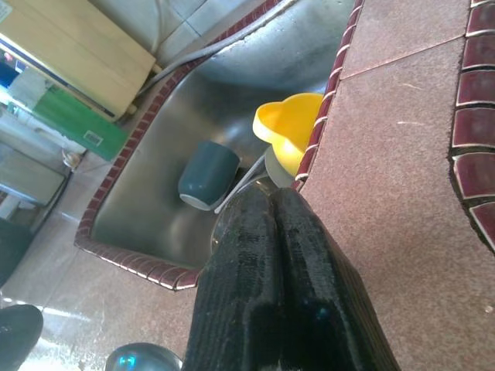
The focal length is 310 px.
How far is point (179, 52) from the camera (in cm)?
61.2
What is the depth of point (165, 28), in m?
0.58
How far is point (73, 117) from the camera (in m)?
0.48
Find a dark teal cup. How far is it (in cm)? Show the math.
Pixel: (209, 174)
Opposite edges: (193, 206), (223, 145)
Size in pixels = √((223 - 193)² + (206 - 145)²) = 68 px
True size ≈ 10.7 cm
Distance = focal length · true size / size in pixels = 310 · 10.7 / 68 = 48.8 cm
